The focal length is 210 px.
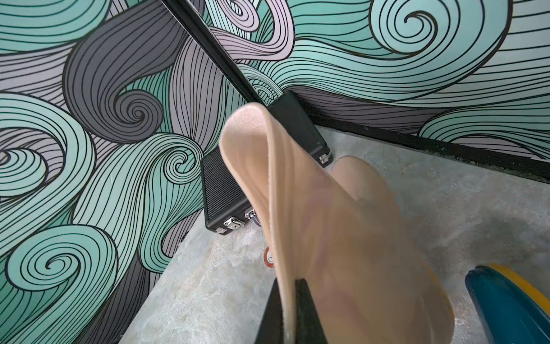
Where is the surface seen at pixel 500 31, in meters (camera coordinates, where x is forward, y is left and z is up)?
(0.202, -0.234, 0.135)

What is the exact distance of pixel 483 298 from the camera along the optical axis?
0.628 ft

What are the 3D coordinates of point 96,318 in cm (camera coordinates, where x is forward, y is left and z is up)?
(54.0, 43.7, -33.5)

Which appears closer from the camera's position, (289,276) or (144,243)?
(289,276)

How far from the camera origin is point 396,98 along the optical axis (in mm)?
347

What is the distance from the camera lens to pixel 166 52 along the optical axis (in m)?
0.47

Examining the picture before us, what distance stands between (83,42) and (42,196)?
274 millimetres

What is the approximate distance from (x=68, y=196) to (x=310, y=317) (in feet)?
1.85

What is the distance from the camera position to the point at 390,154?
37.7 centimetres

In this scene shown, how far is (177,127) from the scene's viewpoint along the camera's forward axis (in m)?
0.54

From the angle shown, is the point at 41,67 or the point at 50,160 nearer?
the point at 41,67

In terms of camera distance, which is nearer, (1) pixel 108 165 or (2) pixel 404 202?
(2) pixel 404 202

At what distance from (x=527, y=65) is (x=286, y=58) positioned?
350 mm

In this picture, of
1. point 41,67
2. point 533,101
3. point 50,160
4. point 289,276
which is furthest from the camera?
point 50,160

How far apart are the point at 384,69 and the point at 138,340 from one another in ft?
2.37

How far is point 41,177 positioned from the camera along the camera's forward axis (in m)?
0.41

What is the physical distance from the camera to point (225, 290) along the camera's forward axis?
1.425ft

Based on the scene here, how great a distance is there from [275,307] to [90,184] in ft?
1.78

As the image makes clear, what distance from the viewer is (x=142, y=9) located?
1.381 ft

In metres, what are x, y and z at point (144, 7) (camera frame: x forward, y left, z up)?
(0.423, 0.254, 0.300)

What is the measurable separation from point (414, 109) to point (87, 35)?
0.58 m

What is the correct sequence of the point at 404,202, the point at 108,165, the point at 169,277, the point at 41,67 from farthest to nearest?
the point at 169,277 → the point at 108,165 → the point at 41,67 → the point at 404,202

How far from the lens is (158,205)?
568mm
